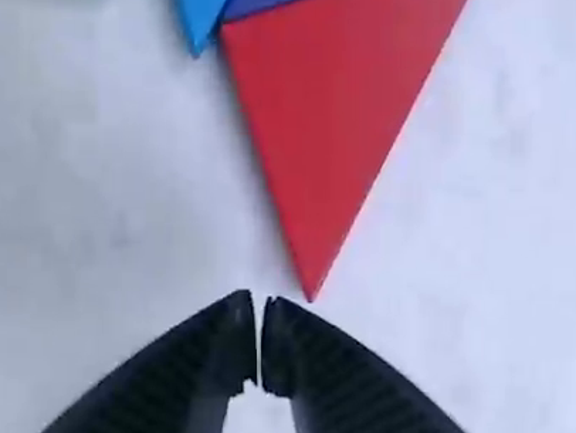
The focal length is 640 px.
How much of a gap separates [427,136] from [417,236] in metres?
0.026

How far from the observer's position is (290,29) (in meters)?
0.160

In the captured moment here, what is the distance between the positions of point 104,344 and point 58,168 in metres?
0.047

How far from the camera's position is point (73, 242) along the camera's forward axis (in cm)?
16.4

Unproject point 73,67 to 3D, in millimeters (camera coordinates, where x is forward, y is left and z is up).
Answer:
(163, 55, 38)

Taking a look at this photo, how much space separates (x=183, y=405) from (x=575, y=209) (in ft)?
0.406

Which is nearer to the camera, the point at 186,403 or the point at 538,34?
the point at 186,403

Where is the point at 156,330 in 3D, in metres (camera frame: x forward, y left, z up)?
(0.166, 0.034, -0.029)

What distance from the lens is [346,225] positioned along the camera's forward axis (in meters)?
0.163

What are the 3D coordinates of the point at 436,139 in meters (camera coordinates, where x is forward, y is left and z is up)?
(0.170, -0.039, 0.020)

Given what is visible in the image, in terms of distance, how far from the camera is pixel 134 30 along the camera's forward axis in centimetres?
16.3

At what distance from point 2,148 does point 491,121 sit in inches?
5.00

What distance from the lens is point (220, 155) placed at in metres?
0.166

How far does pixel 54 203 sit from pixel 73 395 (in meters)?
0.049

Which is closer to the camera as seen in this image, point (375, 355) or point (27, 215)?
point (375, 355)

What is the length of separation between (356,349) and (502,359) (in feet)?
0.249

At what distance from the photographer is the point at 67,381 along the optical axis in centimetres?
16.4

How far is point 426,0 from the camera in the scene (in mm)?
163

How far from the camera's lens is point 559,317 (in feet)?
0.573

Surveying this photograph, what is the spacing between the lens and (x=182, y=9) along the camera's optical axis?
0.159 m
